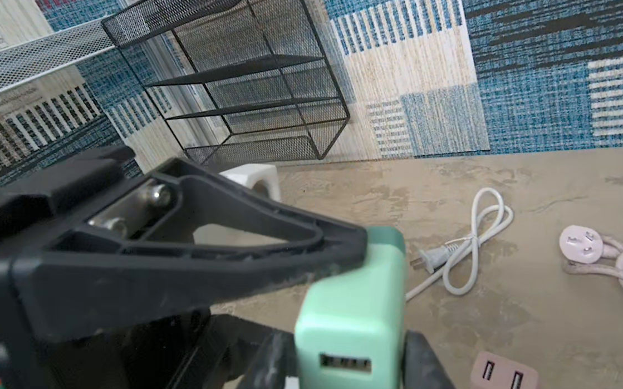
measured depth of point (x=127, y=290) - 0.099 m
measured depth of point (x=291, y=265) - 0.100 m
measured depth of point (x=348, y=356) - 0.091 m
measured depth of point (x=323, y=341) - 0.091 m
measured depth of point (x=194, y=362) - 0.152 m
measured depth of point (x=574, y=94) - 0.477 m
